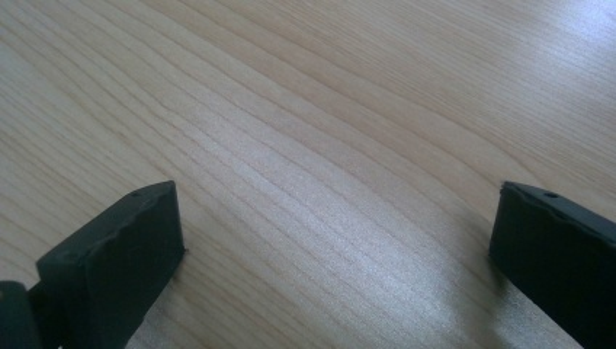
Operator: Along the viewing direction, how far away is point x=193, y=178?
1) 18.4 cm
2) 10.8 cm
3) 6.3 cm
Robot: 2
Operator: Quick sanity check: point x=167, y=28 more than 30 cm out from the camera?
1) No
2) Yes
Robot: 1
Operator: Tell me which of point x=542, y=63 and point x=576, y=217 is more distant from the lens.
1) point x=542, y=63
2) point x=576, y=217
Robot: 1
